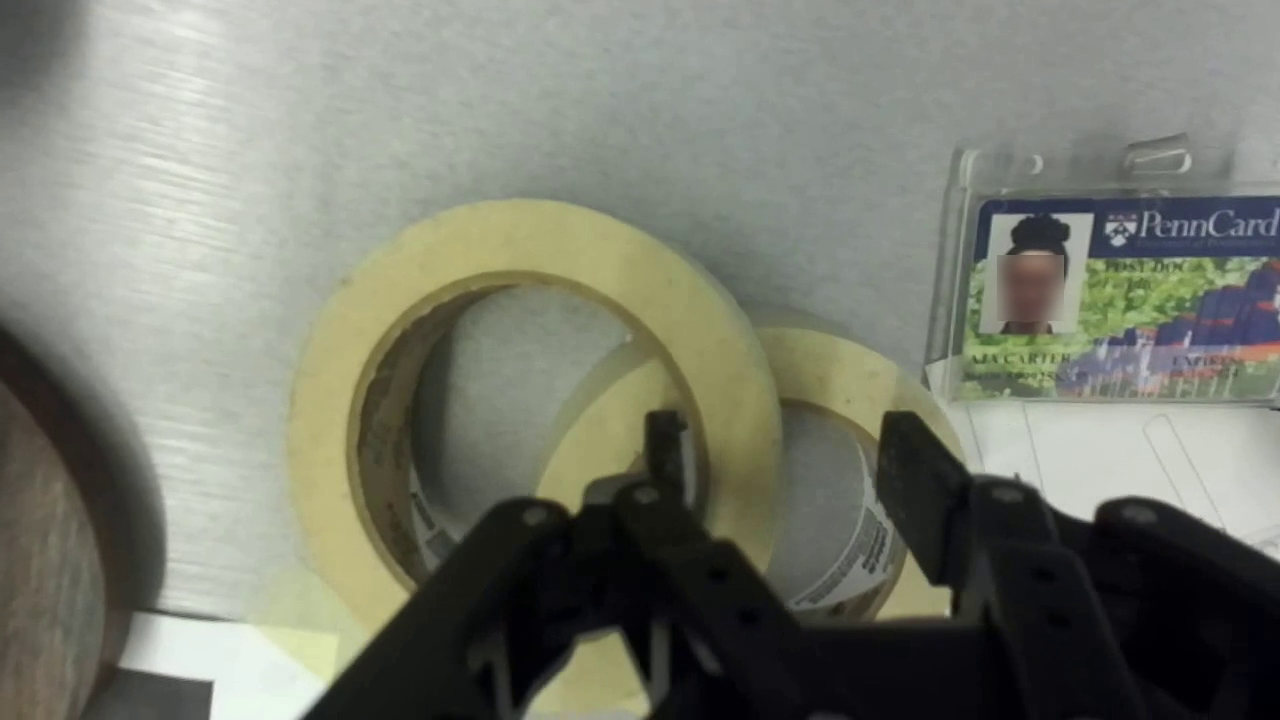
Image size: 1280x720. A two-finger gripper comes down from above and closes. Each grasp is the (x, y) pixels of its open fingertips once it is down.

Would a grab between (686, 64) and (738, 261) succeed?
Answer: No

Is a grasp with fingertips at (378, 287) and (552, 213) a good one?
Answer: No

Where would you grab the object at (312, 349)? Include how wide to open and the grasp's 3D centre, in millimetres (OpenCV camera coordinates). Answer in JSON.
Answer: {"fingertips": [[425, 157], [500, 337]], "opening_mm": 44, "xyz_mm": [-41, -26, 169]}

